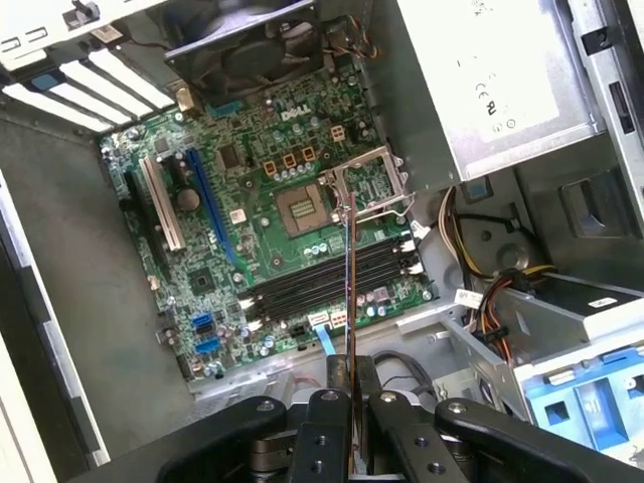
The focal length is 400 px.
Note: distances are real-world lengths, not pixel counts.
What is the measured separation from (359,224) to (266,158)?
10.3 cm

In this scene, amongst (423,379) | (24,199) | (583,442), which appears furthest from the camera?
(423,379)

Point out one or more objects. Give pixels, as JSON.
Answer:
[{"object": "ram", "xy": [349, 292]}]

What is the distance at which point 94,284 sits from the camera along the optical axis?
29.6 cm

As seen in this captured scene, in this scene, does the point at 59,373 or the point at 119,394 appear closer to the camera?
the point at 59,373

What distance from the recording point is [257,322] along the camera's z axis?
0.35m

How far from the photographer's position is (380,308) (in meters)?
0.35

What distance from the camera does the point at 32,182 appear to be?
27.0 cm

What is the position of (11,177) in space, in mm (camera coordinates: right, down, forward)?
(-201, -44, 254)

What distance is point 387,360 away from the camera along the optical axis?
0.38 meters

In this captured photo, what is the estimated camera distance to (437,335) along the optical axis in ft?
1.17

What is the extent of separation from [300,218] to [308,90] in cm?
11.5

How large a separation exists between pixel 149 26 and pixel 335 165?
7.09 inches

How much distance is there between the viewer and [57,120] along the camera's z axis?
30.9cm

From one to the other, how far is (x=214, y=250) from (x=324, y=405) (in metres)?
0.27

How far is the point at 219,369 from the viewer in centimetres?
36.8

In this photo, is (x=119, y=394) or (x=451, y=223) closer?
(x=119, y=394)

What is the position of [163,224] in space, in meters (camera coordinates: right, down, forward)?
(-0.141, -0.018, 0.351)
